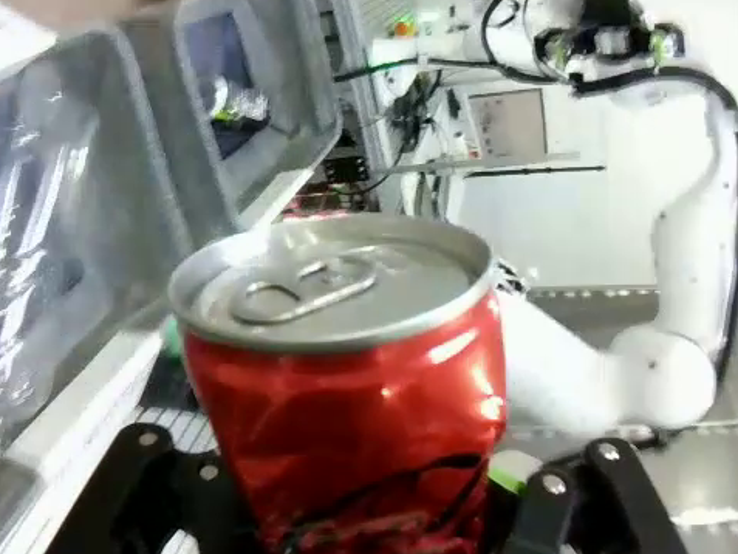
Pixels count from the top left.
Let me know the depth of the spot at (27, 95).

The spot at (27, 95) sits about 34.8cm away.

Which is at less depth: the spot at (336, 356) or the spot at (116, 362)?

The spot at (336, 356).

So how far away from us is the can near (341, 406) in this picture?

Depth: 8.7cm.

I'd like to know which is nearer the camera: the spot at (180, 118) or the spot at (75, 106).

The spot at (75, 106), by the look of it.

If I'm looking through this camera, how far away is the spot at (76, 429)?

Estimated at 31.0cm.

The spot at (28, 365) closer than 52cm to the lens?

Yes.

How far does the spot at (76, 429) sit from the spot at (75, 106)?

Just about 24.0cm.

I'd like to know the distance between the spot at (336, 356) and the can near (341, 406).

Best guess: 0.8cm.

